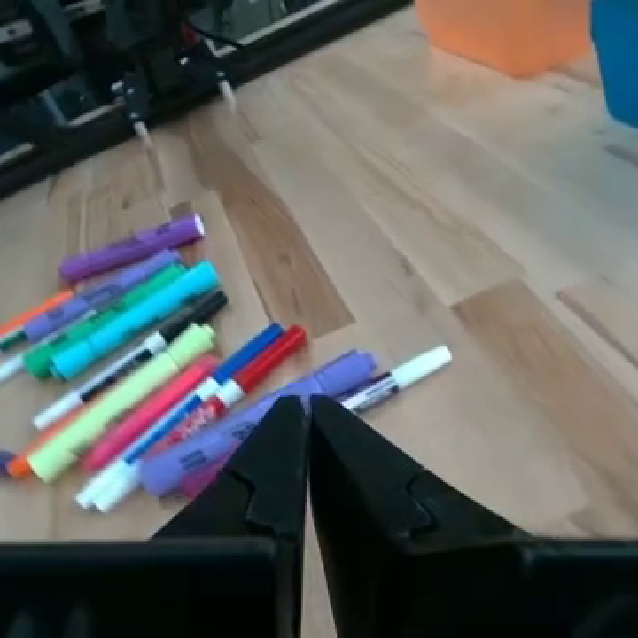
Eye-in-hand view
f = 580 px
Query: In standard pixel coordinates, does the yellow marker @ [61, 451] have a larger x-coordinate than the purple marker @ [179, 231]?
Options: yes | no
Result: no
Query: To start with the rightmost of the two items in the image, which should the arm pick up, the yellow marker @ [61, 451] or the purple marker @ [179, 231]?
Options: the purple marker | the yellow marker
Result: the purple marker
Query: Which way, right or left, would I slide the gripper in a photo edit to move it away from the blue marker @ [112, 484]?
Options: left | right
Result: right
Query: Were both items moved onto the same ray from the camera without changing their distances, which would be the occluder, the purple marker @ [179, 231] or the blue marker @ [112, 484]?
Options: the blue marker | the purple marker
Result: the blue marker
